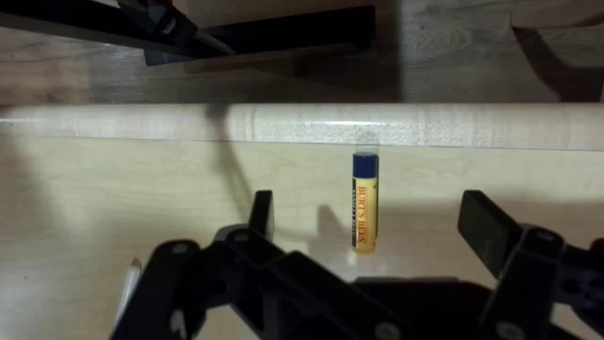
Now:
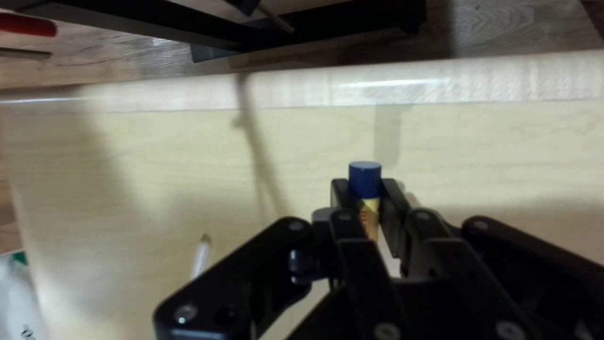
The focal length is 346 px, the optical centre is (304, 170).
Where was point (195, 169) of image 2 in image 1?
[124, 195]
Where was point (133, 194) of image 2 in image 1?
[62, 218]
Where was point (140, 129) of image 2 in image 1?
[68, 155]
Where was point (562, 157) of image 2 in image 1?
[446, 194]
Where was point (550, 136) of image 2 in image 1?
[436, 177]
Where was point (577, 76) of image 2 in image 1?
[455, 127]
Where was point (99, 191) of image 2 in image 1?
[26, 214]
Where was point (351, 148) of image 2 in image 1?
[270, 180]
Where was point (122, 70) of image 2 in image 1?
[70, 70]
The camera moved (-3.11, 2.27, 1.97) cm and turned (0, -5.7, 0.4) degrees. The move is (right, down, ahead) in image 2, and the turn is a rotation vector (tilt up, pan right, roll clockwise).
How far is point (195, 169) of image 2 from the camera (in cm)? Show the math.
Same point in image 1: (124, 195)
Lens distortion: small
Without the rotation = (124, 195) rotated by (0, 5.7, -0.4) degrees = (166, 195)
Disparity in x = 166 - 195 = -29 px
Pixels from centre = 166 - 304 = -138 px
Depth = (focal length * move right - pixels from centre * move ahead) / disparity = (346 * (-3.11) - (-138) * 1.97) / (-29) = (-1076.06 - (-271.86)) / (-29) = -804.2 / (-29) = 27.7 cm
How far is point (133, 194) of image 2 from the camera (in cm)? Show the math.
Same point in image 1: (62, 218)
Lens distortion: small
Without the rotation = (62, 218) rotated by (0, 5.7, -0.4) degrees = (110, 217)
Disparity in x = 110 - 133 = -23 px
Pixels from centre = 110 - 304 = -194 px
Depth = (focal length * move right - pixels from centre * move ahead) / disparity = (346 * (-3.11) - (-194) * 1.97) / (-23) = (-1076.06 - (-382.18)) / (-23) = -693.88 / (-23) = 30.2 cm
